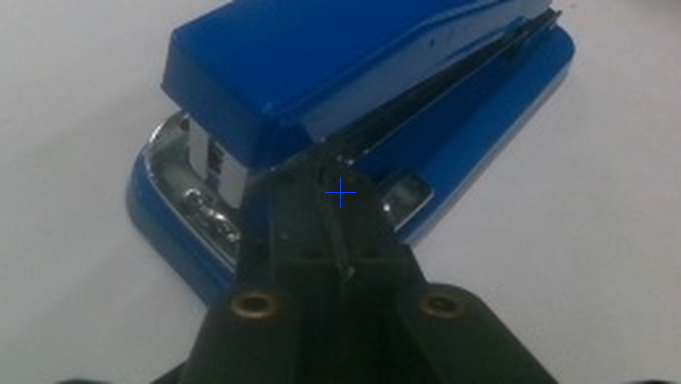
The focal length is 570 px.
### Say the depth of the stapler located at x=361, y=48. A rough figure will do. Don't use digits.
four inches

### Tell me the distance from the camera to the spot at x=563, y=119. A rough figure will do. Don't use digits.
seven inches

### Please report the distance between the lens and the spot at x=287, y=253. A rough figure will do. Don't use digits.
three inches

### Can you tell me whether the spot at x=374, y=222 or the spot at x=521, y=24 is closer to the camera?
the spot at x=374, y=222

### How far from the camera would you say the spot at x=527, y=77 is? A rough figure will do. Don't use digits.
seven inches

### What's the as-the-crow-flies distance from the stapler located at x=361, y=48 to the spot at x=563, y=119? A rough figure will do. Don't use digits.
four inches

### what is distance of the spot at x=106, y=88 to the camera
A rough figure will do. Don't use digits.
six inches

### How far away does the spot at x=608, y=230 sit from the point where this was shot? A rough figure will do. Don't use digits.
six inches

